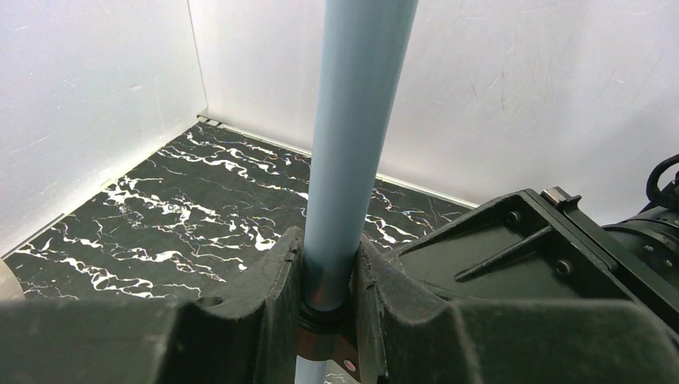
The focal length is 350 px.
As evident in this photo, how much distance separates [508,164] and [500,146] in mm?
39

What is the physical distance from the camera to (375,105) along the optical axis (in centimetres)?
8.0

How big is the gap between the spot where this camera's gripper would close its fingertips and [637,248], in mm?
145

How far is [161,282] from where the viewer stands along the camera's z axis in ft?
1.472

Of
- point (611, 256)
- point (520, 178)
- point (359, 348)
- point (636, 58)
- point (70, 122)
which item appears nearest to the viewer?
point (359, 348)

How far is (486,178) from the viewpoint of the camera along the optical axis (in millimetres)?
642

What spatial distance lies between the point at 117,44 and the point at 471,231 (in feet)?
1.989

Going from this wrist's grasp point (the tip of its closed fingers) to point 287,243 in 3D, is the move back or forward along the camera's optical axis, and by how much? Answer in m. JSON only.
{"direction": "back", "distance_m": 0.028}

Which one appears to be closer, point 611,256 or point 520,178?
point 611,256

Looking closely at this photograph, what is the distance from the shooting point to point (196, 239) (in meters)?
0.506

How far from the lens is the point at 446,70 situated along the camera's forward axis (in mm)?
550

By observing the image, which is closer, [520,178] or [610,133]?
[610,133]

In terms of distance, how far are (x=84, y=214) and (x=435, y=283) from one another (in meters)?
0.560

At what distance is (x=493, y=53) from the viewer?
20.16 inches

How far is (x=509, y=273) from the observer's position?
0.479 feet

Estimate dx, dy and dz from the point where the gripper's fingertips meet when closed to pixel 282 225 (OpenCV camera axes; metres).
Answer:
(-0.078, 0.029, 0.399)

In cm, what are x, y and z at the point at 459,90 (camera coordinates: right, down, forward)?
(20.5, -17.1, 56.2)

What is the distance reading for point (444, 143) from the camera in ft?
2.065

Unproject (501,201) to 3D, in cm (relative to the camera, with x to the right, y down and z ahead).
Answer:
(7.8, 0.3, 15.9)

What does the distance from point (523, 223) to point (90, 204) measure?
0.594m

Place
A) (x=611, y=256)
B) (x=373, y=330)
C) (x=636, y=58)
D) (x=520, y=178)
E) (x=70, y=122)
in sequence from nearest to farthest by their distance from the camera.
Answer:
(x=373, y=330) → (x=611, y=256) → (x=636, y=58) → (x=70, y=122) → (x=520, y=178)

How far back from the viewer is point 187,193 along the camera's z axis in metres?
0.574

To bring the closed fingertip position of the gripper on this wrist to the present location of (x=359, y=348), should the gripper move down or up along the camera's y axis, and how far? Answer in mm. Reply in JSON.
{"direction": "down", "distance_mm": 34}

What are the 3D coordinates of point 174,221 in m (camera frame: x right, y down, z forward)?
(-0.243, 0.039, 0.527)

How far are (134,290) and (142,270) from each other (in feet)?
0.098

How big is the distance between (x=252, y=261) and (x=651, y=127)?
2.011 feet

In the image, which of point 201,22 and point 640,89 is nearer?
point 640,89
